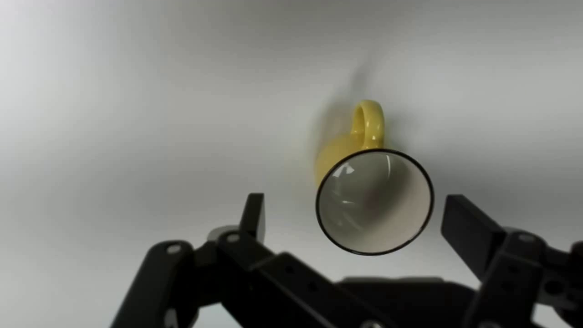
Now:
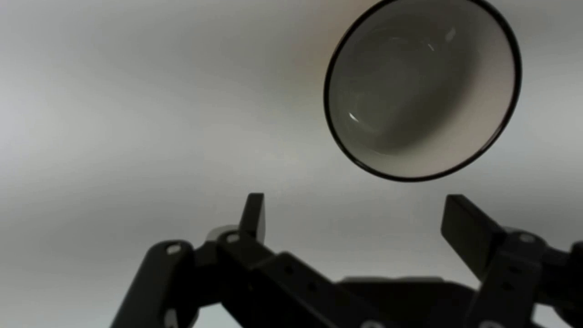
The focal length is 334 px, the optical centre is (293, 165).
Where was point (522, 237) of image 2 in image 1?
on the gripper
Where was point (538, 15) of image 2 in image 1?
[452, 109]
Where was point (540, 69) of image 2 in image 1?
[463, 141]
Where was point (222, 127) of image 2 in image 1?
hidden
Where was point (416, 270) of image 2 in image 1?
hidden
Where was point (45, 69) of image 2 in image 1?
[122, 209]
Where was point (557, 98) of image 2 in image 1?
[480, 156]
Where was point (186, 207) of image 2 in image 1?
hidden
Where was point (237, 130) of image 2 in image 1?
hidden
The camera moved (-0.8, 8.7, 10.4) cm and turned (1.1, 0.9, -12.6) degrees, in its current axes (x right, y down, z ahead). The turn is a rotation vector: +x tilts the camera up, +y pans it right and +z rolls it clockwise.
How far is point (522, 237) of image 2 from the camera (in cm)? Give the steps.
Match in image 1: it moves with the camera, so can't triangulate
Depth ≈ 11.6 cm
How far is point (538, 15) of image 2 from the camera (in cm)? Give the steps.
Match in image 1: (452, 109)
Lens distortion: small
Corrected for the turn = (452, 109) rotated by (-1.1, -0.9, 12.6) degrees = (453, 151)
Parallax in y = 151 - 15 = 136 px
Pixels from centre = 151 - 165 = -14 px
Depth = (focal length × move down - pixels from centre × move ahead) / parallax = (334 × 8.7 - (-14) × 10.4) / 136 = (2905.8 - (-145.6)) / 136 = 3051.4 / 136 = 22.4 cm
